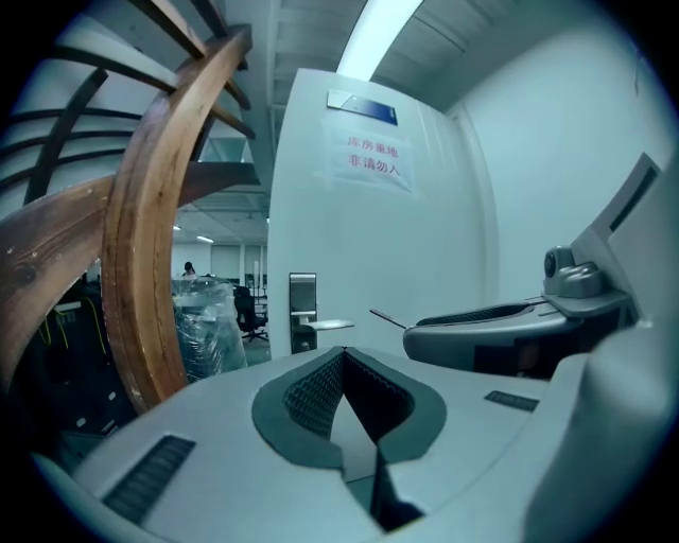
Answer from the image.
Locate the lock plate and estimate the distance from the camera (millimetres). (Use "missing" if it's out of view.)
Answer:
column 302, row 310, 404 millimetres
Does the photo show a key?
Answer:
No
